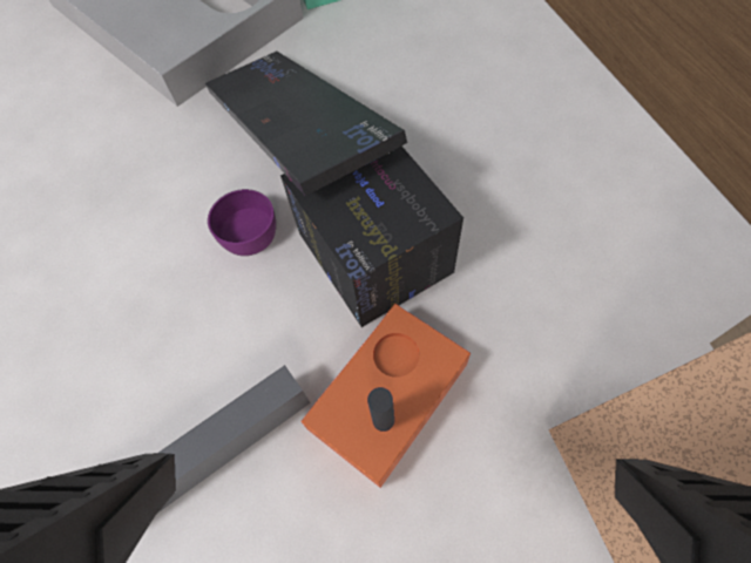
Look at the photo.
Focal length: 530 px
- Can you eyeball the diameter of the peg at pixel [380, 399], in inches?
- 0.4 inches
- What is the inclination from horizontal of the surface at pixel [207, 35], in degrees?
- 1 degree
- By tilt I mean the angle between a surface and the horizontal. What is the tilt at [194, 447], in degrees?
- 0 degrees
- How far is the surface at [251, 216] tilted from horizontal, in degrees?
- 0 degrees
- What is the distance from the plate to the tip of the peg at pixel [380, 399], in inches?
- 1.4 inches
